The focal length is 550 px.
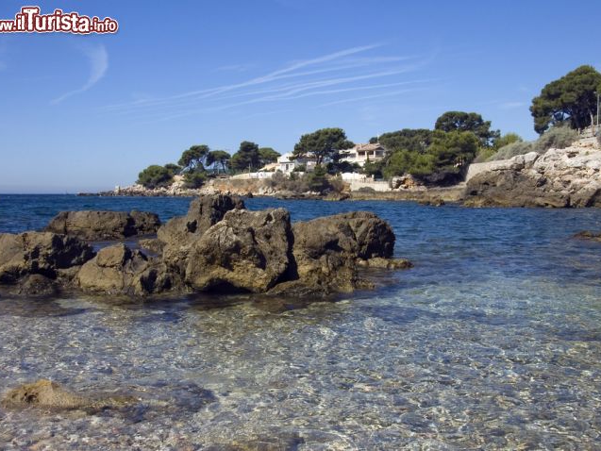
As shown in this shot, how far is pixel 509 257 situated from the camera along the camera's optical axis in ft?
70.2

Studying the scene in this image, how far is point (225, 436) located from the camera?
19.7 ft

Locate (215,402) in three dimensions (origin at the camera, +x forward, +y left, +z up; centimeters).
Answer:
(696, 106, -221)

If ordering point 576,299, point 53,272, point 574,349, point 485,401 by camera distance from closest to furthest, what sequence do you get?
point 485,401 → point 574,349 → point 576,299 → point 53,272

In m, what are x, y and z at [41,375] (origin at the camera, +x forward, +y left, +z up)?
(7.92, 3.66, -2.12)

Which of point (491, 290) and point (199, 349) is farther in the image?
point (491, 290)

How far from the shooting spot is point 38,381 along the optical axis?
23.2 ft

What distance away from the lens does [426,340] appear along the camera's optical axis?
974cm

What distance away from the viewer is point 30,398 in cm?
682

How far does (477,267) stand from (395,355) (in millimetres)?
10800

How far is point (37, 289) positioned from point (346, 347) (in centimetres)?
903

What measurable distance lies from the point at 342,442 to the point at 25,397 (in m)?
3.92

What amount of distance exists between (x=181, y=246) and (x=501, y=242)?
1709cm

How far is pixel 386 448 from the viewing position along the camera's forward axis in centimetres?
573

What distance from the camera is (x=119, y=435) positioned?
19.7 feet

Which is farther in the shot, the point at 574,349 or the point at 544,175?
the point at 544,175

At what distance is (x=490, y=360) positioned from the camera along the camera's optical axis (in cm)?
854

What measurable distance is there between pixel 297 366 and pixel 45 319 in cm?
597

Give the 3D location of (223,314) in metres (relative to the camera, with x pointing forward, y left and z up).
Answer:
(11.84, 1.64, -1.90)

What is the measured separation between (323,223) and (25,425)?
14.7m

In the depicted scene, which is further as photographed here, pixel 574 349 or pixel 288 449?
pixel 574 349

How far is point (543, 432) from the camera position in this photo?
239 inches

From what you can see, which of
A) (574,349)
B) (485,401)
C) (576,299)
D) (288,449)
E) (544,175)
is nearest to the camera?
(288,449)
